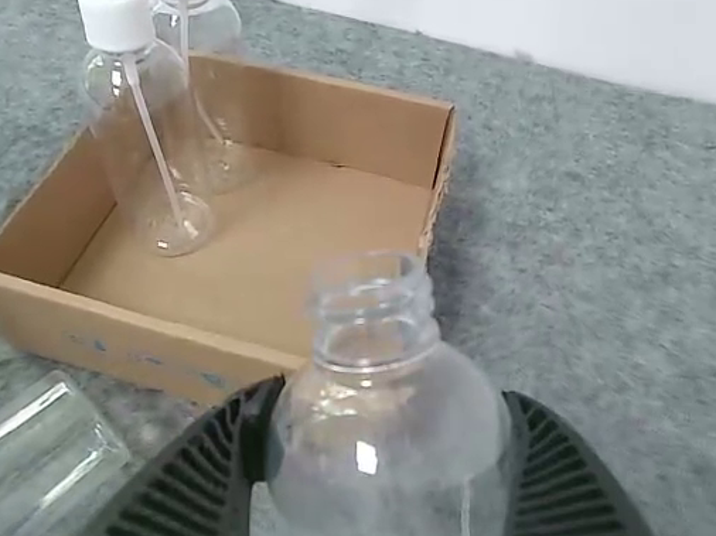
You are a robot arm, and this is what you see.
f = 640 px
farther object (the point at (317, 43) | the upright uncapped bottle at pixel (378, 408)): point at (317, 43)
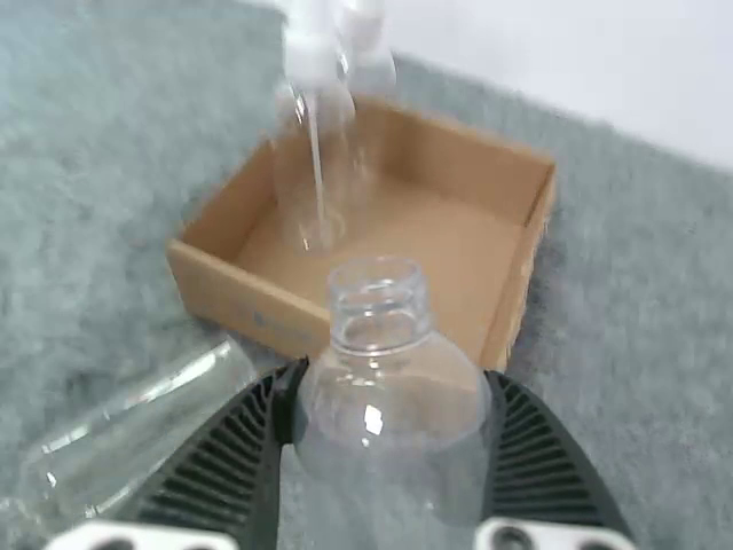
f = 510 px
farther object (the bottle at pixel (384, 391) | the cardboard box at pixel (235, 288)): cardboard box
